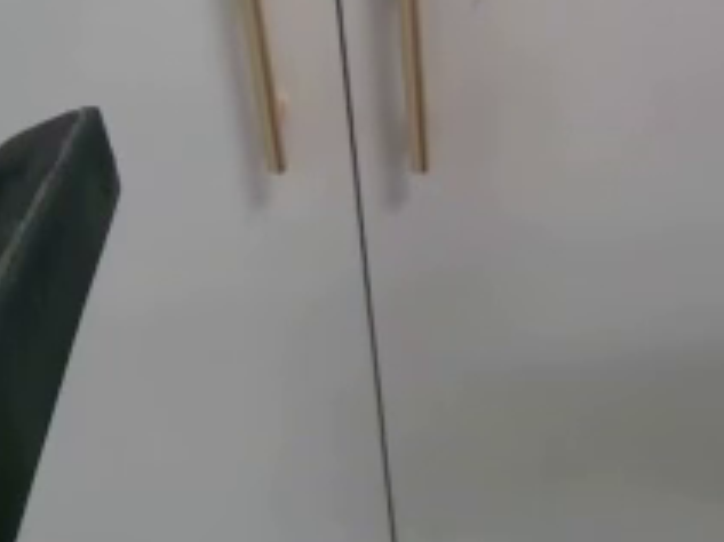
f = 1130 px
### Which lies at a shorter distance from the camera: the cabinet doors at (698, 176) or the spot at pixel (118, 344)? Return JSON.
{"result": "cabinet doors at (698, 176)"}

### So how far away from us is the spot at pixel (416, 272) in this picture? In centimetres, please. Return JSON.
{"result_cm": 71.5}

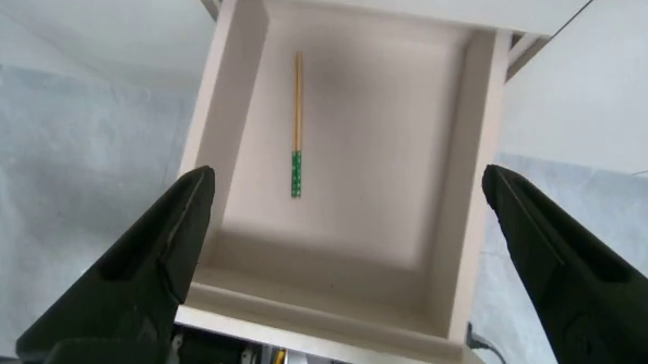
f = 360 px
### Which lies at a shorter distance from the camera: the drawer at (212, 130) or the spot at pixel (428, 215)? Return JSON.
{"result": "drawer at (212, 130)"}

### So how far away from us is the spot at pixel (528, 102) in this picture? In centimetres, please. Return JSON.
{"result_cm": 52.8}

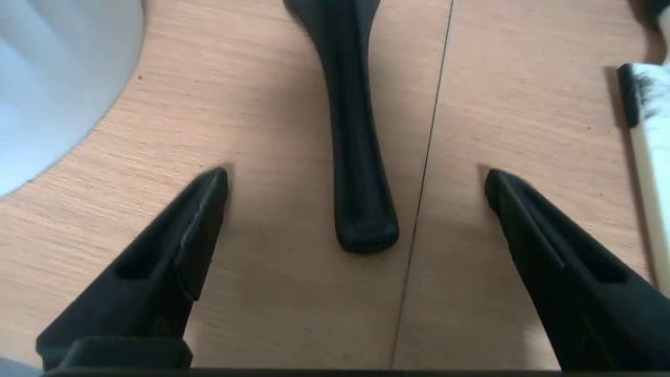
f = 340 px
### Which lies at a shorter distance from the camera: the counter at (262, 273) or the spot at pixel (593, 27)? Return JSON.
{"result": "counter at (262, 273)"}

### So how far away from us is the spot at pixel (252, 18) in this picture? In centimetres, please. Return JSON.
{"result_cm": 16.2}

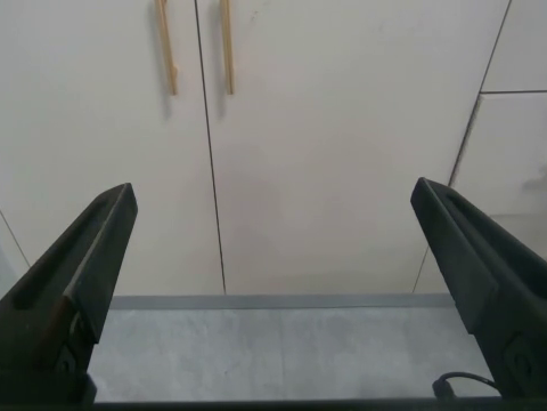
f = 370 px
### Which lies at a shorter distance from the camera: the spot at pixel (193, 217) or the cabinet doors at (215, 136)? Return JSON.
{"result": "cabinet doors at (215, 136)"}

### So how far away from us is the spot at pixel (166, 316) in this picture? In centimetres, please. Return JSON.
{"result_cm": 86.9}

